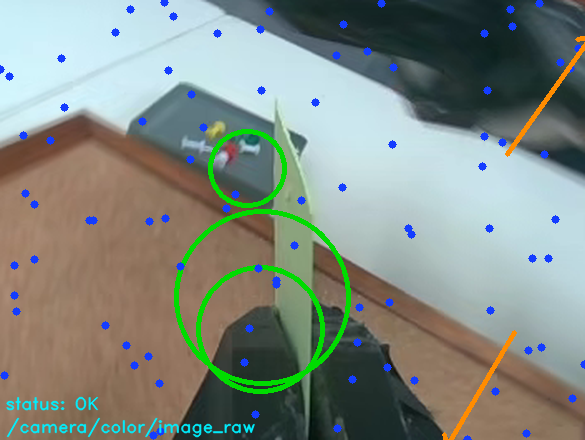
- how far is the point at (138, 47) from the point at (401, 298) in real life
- About 28.4 centimeters
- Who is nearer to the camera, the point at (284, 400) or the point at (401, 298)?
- The point at (284, 400)
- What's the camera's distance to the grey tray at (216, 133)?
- About 39.0 centimeters
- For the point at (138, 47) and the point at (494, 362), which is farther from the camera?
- The point at (138, 47)
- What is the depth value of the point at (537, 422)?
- About 28.2 centimeters
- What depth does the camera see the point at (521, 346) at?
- About 34.2 centimeters
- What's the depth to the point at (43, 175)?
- About 28.0 centimeters
